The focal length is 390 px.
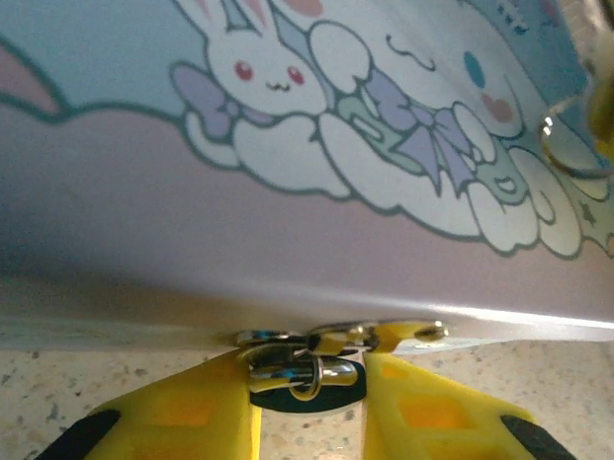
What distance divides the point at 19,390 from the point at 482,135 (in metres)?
0.109

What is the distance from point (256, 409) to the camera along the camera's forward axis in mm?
84

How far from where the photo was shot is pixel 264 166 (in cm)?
3.9

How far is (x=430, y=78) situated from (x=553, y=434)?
20.2 cm

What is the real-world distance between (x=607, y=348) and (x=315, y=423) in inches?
8.83

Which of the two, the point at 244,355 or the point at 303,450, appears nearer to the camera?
the point at 244,355

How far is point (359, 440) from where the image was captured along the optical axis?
127 millimetres

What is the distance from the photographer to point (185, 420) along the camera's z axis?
6.4 centimetres

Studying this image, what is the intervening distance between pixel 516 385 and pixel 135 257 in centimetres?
20.2

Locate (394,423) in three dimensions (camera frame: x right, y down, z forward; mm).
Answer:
(14, 31, 60)

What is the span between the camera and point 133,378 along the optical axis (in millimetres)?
97

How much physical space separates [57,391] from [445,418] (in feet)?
0.279

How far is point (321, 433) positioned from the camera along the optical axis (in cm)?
12.1

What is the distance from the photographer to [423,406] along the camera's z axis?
0.070 metres

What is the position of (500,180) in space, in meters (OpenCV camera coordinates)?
(0.033, -0.008, 0.065)

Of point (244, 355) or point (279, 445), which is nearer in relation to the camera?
point (244, 355)

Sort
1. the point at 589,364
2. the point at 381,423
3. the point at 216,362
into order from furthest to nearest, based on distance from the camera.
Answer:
1. the point at 589,364
2. the point at 216,362
3. the point at 381,423

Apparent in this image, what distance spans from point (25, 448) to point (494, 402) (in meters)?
0.096

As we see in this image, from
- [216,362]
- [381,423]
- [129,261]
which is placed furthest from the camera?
[216,362]

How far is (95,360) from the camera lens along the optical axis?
0.093 m

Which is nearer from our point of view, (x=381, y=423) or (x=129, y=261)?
(x=129, y=261)

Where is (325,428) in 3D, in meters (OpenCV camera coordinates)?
(0.006, 0.063, 0.122)

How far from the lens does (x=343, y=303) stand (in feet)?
0.140
